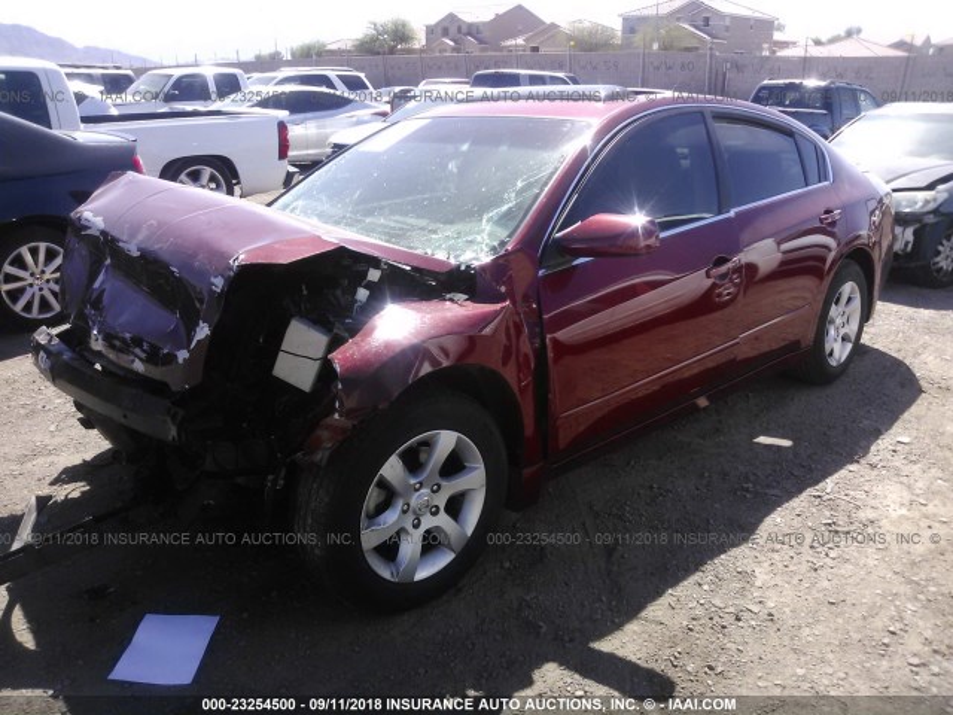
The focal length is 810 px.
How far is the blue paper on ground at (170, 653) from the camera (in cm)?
268.4
